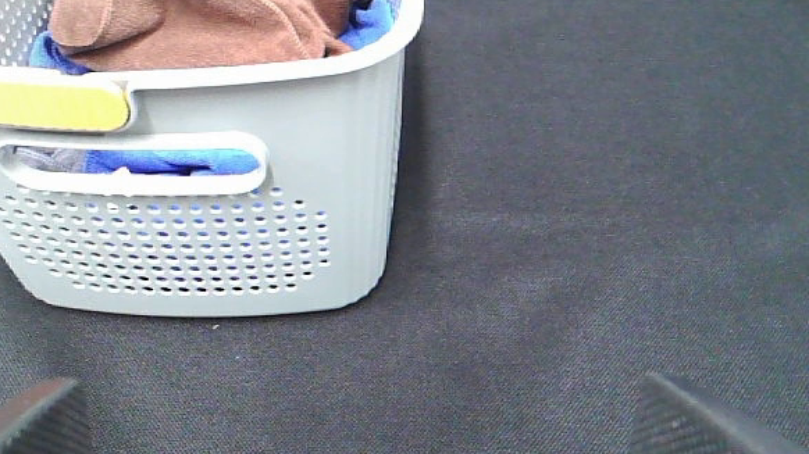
Q1. The camera is staying still. Which way should the yellow strip near (24, 99) move so it's centred from side to side in the photo?
[A] left
[B] right
A1. [B]

Q2. Is the grey perforated laundry basket near (199, 235) situated to the left of the gripper?
[A] No
[B] Yes
A2. [B]

Q3. Select down or up: on screen, which way is the grey perforated laundry basket near (199, 235) from the yellow strip near (24, 99)?
[A] down
[B] up
A3. [A]

